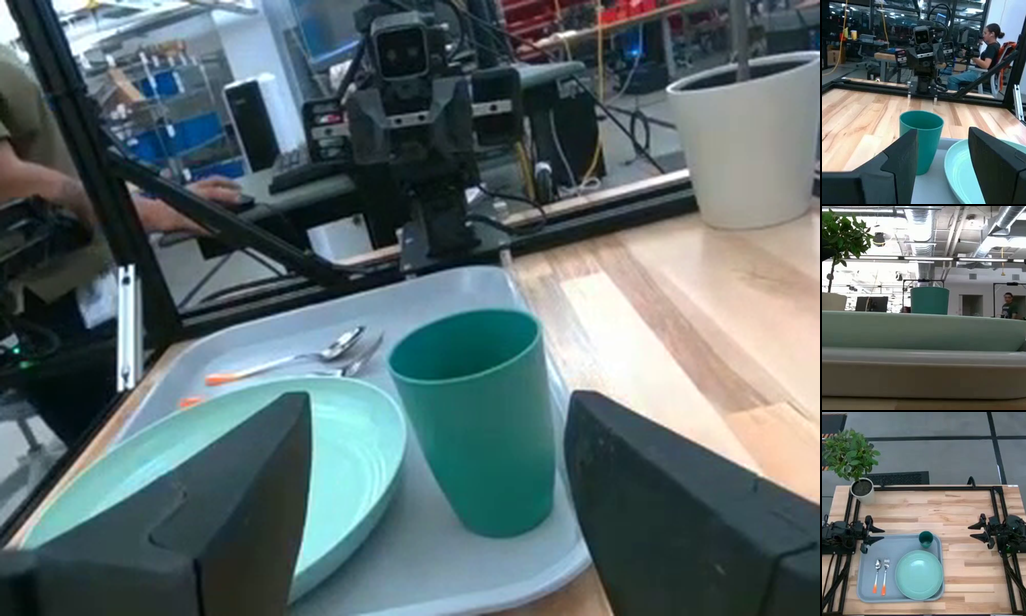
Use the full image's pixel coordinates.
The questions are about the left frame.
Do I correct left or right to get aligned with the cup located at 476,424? right
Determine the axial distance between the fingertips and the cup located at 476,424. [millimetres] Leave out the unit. 173
